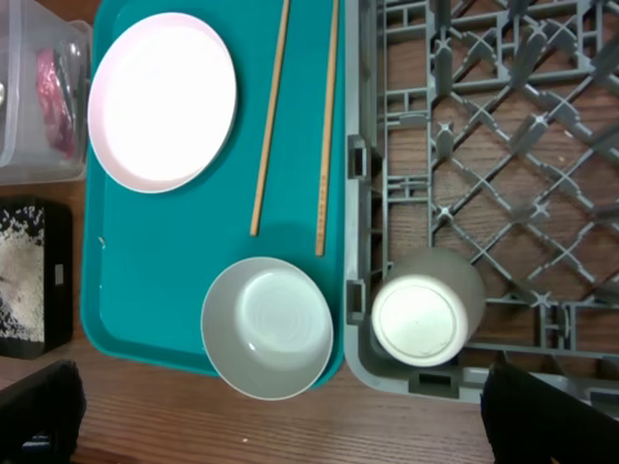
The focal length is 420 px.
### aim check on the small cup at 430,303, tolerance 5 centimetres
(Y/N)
N

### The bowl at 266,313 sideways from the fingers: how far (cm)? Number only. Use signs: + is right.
-1.6

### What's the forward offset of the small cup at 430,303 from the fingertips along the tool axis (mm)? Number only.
129

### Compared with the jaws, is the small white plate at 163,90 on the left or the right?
left

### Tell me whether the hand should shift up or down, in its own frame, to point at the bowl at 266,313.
down

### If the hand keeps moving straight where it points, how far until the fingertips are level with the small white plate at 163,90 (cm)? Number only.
39.3

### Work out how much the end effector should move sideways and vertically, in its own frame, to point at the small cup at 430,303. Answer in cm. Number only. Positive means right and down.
8.4, 6.7

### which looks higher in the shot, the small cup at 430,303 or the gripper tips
the small cup at 430,303

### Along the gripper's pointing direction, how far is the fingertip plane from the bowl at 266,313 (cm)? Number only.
25.2

